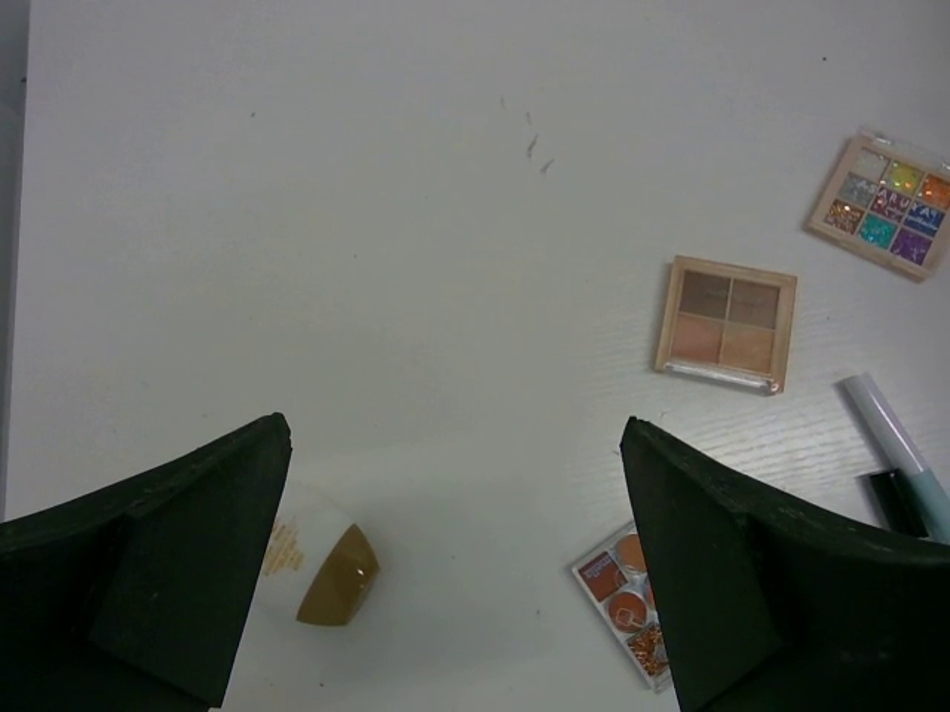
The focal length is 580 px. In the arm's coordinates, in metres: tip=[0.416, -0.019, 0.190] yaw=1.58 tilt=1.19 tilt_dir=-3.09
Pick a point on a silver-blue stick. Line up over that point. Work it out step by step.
Silver-blue stick: pixel (898, 438)
Going straight down, the gripper lands at: (505, 491)
Error right in the picture ≈ 0.202 m
Error up in the picture ≈ 0.020 m
Picture right, in the arm's axes = (cos(yaw), sin(yaw)) = (cos(1.58), sin(1.58)) = (-0.009, 1.000)
Picture up, in the arm's axes = (-sin(yaw), cos(yaw)) = (-1.000, -0.009)
Move = error right · picture right + error up · picture up = 0.202 · (-0.009, 1.000) + 0.020 · (-1.000, -0.009) = (-0.022, 0.202) m
Target = tip + move = (0.416, -0.019) + (-0.022, 0.202) = (0.394, 0.183) m
Length of the move = √((-0.022)² + 0.202²) = 0.203 m
Lined up before moving (within 0.02 m)? 0.203 ≥ 0.02, so no
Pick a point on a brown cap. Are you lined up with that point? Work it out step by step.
Brown cap: pixel (343, 579)
Going straight down, the gripper lands at: (505, 491)
Error right in the picture ≈ -0.082 m
Error up in the picture ≈ -0.043 m
Picture right, in the arm's axes = (cos(yaw), sin(yaw)) = (cos(1.58), sin(1.58)) = (-0.009, 1.000)
Picture up, in the arm's axes = (-sin(yaw), cos(yaw)) = (-1.000, -0.009)
Move = error right · picture right + error up · picture up = -0.082 · (-0.009, 1.000) + (-0.043) · (-1.000, -0.009) = (0.044, -0.082) m
Target = tip + move = (0.416, -0.019) + (0.044, -0.082) = (0.460, -0.101) m
Length of the move = √(0.044² + (-0.082)²) = 0.093 m
Lined up (within 0.02 m)? 0.093 ≥ 0.02, so no
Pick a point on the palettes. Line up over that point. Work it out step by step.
Palettes: pixel (624, 592)
Going straight down, the gripper lands at: (505, 491)
Error right in the picture ≈ 0.059 m
Error up in the picture ≈ -0.052 m
Picture right, in the arm's axes = (cos(yaw), sin(yaw)) = (cos(1.58), sin(1.58)) = (-0.009, 1.000)
Picture up, in the arm's axes = (-sin(yaw), cos(yaw)) = (-1.000, -0.009)
Move = error right · picture right + error up · picture up = 0.059 · (-0.009, 1.000) + (-0.052) · (-1.000, -0.009) = (0.051, 0.059) m
Target = tip + move = (0.416, -0.019) + (0.051, 0.059) = (0.467, 0.040) m
Length of the move = √(0.051² + 0.059²) = 0.078 m
Lined up before moving (within 0.02 m)? 0.078 ≥ 0.02, so no
